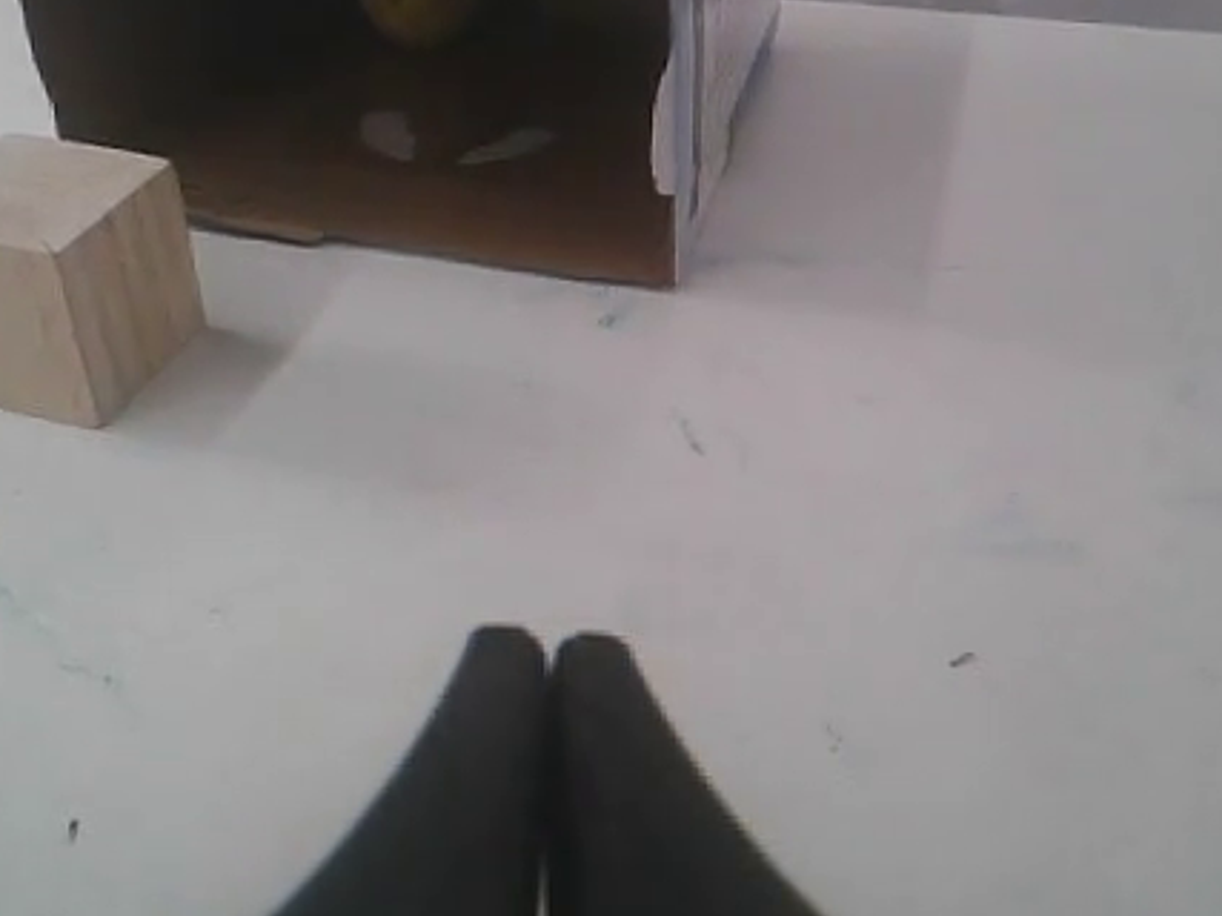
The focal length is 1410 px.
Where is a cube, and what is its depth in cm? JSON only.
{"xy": [41, 264], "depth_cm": 39.2}
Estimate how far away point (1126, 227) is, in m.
0.514
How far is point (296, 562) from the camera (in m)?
0.374
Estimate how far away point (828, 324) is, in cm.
46.4
